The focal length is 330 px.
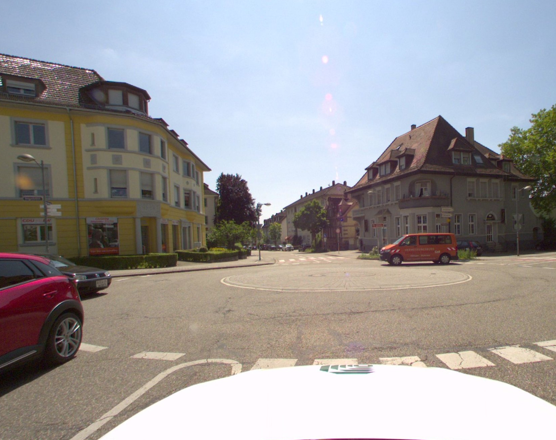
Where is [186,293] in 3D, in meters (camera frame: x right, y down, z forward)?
(-2.61, 2.19, 10.42)

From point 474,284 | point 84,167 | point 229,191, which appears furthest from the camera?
point 229,191

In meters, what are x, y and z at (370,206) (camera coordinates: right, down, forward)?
(11.87, -1.74, 39.83)

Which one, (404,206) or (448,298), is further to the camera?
(404,206)

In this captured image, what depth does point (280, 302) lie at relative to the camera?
7.76 metres

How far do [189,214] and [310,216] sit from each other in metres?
23.1

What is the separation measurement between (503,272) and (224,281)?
37.8 ft

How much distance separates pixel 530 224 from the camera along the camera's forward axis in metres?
35.3

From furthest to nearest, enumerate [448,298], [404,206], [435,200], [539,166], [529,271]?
[539,166] > [404,206] > [435,200] > [529,271] > [448,298]

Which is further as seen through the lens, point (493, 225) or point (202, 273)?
point (493, 225)

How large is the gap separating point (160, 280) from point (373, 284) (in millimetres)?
9670

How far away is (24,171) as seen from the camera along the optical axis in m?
26.1

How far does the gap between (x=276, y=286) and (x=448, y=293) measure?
507 cm

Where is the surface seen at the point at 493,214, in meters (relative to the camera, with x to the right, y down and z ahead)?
(23.69, -0.77, 32.17)

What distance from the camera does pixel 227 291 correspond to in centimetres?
1010

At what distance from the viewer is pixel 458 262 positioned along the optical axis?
757 inches

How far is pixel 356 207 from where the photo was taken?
52534mm

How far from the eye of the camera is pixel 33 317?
4275mm

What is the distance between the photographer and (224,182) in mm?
57350

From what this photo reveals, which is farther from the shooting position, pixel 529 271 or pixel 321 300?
pixel 529 271

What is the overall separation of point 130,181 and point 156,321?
2224cm

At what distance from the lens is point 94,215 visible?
2684 centimetres

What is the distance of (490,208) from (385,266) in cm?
2214
